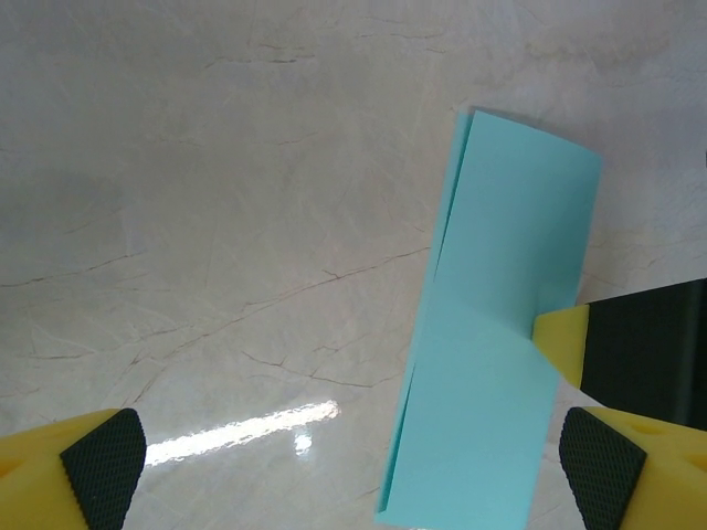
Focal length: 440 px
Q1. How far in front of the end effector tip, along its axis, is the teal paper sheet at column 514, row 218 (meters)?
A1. Along the gripper's pointing direction, the teal paper sheet at column 514, row 218 lies ahead of the fingertips by 0.137 m.

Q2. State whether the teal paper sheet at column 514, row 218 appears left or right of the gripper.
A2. From the hand's current position, the teal paper sheet at column 514, row 218 is to the right.

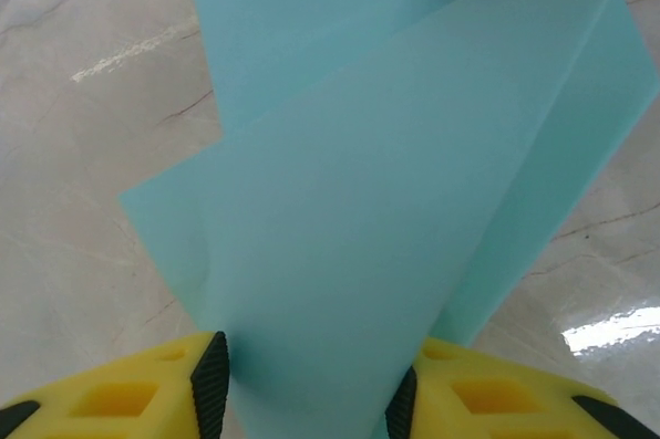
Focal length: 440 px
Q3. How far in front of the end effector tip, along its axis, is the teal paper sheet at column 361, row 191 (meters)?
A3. Along the gripper's pointing direction, the teal paper sheet at column 361, row 191 lies ahead of the fingertips by 0.007 m.

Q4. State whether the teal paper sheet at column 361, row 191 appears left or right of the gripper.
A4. From the hand's current position, the teal paper sheet at column 361, row 191 is to the right.

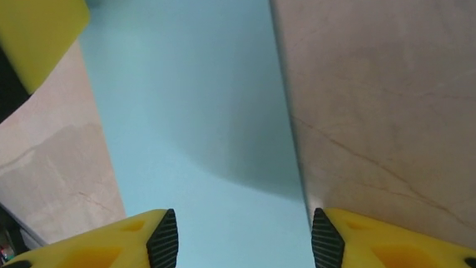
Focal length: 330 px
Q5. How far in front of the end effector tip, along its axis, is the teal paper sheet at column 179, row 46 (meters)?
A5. Along the gripper's pointing direction, the teal paper sheet lies ahead of the fingertips by 0.033 m.

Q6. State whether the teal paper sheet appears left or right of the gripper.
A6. From the hand's current position, the teal paper sheet is to the left.

